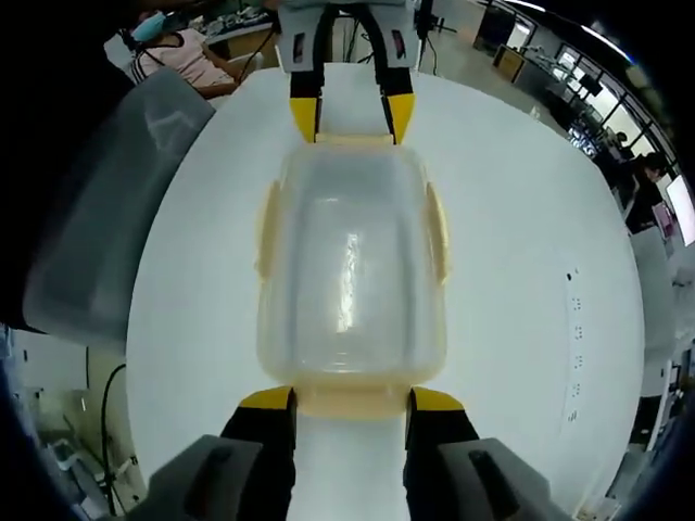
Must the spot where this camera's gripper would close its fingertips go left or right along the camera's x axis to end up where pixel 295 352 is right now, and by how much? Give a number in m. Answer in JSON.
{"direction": "left", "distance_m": 0.051}

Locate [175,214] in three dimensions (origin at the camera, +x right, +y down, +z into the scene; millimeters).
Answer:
(-217, -80, 219)

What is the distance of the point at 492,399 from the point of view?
17.4 centimetres

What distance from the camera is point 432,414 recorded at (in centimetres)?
7.8

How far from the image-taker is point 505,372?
18.2 centimetres

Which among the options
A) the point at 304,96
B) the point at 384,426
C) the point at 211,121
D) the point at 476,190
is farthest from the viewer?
the point at 211,121

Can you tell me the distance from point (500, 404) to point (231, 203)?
0.36m

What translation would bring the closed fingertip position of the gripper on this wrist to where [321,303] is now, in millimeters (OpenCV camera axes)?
(-32, -36, 47)

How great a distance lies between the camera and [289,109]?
279 mm

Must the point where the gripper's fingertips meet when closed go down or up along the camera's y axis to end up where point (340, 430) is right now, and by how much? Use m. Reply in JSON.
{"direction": "down", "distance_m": 0.076}

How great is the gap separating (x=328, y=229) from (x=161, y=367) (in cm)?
22.8

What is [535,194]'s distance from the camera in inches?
10.11

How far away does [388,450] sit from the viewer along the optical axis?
0.16 metres

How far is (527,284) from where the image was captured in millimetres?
211

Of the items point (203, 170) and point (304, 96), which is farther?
point (203, 170)

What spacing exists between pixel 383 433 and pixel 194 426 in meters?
0.18

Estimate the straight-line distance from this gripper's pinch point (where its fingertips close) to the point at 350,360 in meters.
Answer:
0.03

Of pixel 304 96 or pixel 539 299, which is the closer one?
pixel 304 96

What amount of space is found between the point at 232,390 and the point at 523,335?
302 mm

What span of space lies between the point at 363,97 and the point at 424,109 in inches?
4.13

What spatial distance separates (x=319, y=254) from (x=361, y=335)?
7.4cm

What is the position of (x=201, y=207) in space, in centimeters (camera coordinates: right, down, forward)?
(-17.4, -8.3, 22.1)

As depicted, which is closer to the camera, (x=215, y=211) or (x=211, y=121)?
(x=215, y=211)

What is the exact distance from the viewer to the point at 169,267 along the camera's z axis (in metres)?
0.20

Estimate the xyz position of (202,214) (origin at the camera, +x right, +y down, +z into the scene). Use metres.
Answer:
(-0.169, -0.074, 0.219)

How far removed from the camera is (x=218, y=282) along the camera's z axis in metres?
0.20

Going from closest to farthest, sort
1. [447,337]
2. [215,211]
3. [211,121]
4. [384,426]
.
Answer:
[384,426], [447,337], [215,211], [211,121]
